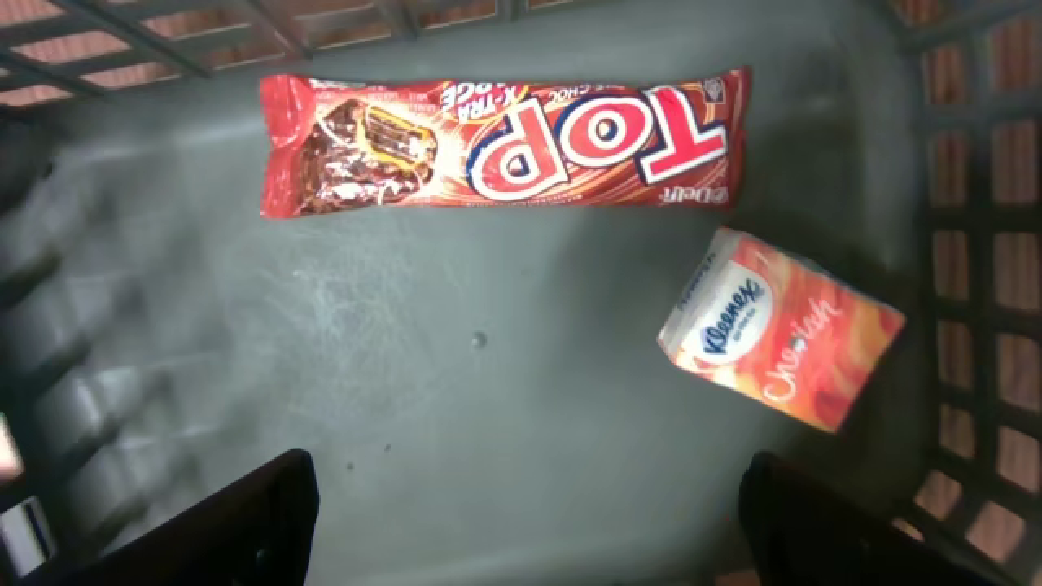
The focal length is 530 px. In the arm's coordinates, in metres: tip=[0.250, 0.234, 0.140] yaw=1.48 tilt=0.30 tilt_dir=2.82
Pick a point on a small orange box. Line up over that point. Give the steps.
Small orange box: pixel (775, 332)
Where the gripper would land: (500, 329)
Gap right in the image ≈ 0.099 m
Gap up in the image ≈ 0.005 m
Image right, in the arm's axes = (cos(yaw), sin(yaw)) = (cos(1.48), sin(1.48)) = (0.091, 0.996)
Image up, in the arm's axes = (-sin(yaw), cos(yaw)) = (-0.996, 0.091)
Move = gap right · image right + gap up · image up = 0.099 · (0.091, 0.996) + 0.005 · (-0.996, 0.091) = (0.004, 0.099) m
New position = tip + move = (0.250, 0.234) + (0.004, 0.099) = (0.254, 0.333) m
Distance to move = √(0.004² + 0.099²) = 0.099 m
Lined up before the move (within 0.02 m)? 0.099 ≥ 0.02, so no
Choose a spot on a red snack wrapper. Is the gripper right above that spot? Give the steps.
Red snack wrapper: pixel (435, 144)
Where the gripper would land: (500, 329)
Gap right in the image ≈ -0.024 m
Gap up in the image ≈ 0.071 m
Image right, in the arm's axes = (cos(yaw), sin(yaw)) = (cos(1.48), sin(1.48)) = (0.091, 0.996)
Image up, in the arm's axes = (-sin(yaw), cos(yaw)) = (-0.996, 0.091)
Move = gap right · image right + gap up · image up = -0.024 · (0.091, 0.996) + 0.071 · (-0.996, 0.091) = (-0.073, -0.017) m
New position = tip + move = (0.250, 0.234) + (-0.073, -0.017) = (0.177, 0.217) m
Distance to move = √((-0.073)² + (-0.017)²) = 0.075 m
Lined up (within 0.02 m)? 0.075 ≥ 0.02, so no
